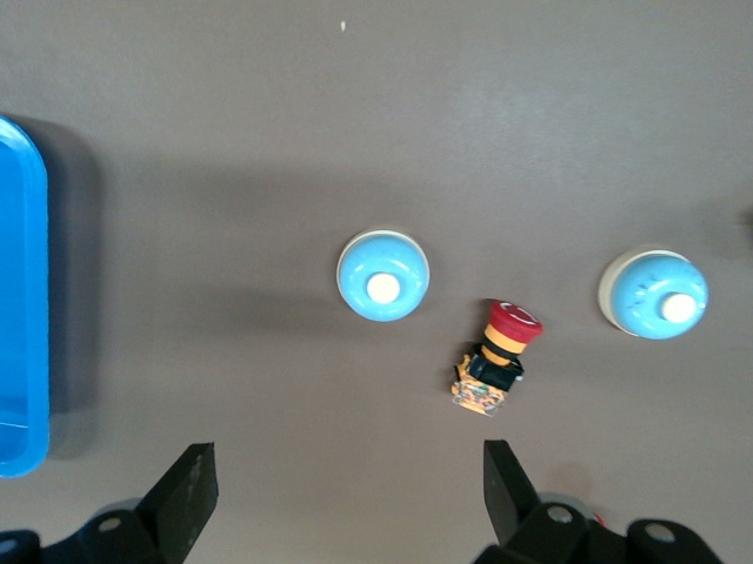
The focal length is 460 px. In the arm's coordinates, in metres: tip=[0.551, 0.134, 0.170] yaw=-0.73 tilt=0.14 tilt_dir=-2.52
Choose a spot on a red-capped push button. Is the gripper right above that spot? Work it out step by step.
Red-capped push button: pixel (494, 358)
Spot straight below the gripper: (367, 319)
Error right in the picture ≈ 0.087 m
Error up in the picture ≈ -0.032 m
Picture right, in the arm's axes = (cos(yaw), sin(yaw)) = (cos(-0.73), sin(-0.73)) = (0.745, -0.667)
Picture up, in the arm's axes = (-sin(yaw), cos(yaw)) = (0.667, 0.745)
Move = error right × picture right + error up × picture up = 0.087 × (0.745, -0.667) + (-0.032) × (0.667, 0.745) = (0.043, -0.082) m
New position = tip + move = (0.551, 0.134) + (0.043, -0.082) = (0.594, 0.052) m
Length of the move = √(0.043² + (-0.082)²) = 0.093 m
Lined up (within 0.02 m)? 0.093 ≥ 0.02, so no
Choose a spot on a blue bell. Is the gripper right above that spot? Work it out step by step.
Blue bell: pixel (382, 276)
Spot straight below the gripper: (367, 319)
Error right in the picture ≈ 0.010 m
Error up in the picture ≈ 0.032 m
Picture right, in the arm's axes = (cos(yaw), sin(yaw)) = (cos(-0.73), sin(-0.73)) = (0.745, -0.667)
Picture up, in the arm's axes = (-sin(yaw), cos(yaw)) = (0.667, 0.745)
Move = error right × picture right + error up × picture up = 0.010 × (0.745, -0.667) + 0.032 × (0.667, 0.745) = (0.029, 0.017) m
New position = tip + move = (0.551, 0.134) + (0.029, 0.017) = (0.580, 0.151) m
Length of the move = √(0.029² + 0.017²) = 0.034 m
Lined up (within 0.02 m)? 0.034 ≥ 0.02, so no
